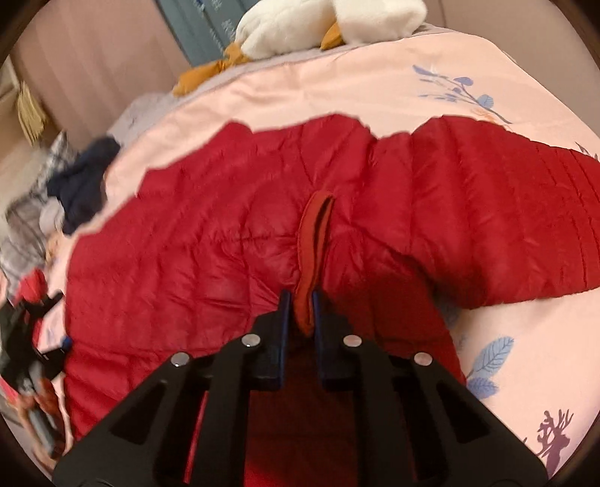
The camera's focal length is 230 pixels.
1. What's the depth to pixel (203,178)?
9.0 inches
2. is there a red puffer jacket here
Yes
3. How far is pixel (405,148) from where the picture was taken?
5.8 inches
